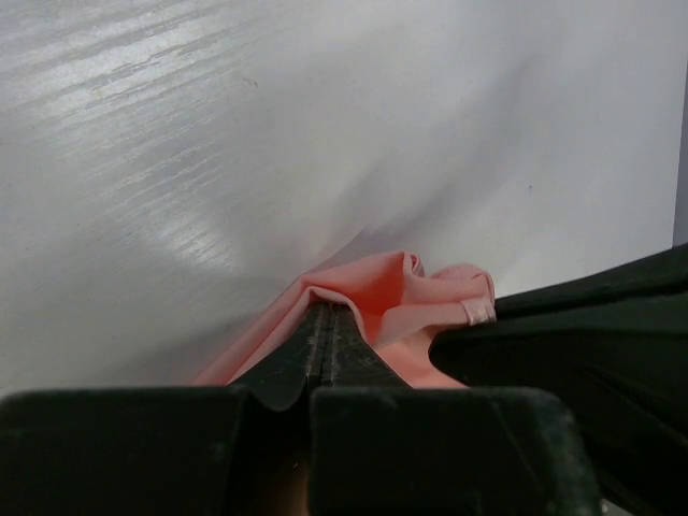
measured depth of the spot at (189,321) (m): 0.121
foreground pick, the spot at (614,74) vs the spot at (14,368): spot at (14,368)
the spot at (14,368) ↔ the spot at (535,99) distance (m): 0.245
estimated depth of the spot at (189,234) (m): 0.116
the spot at (535,99) observed depth (m): 0.223
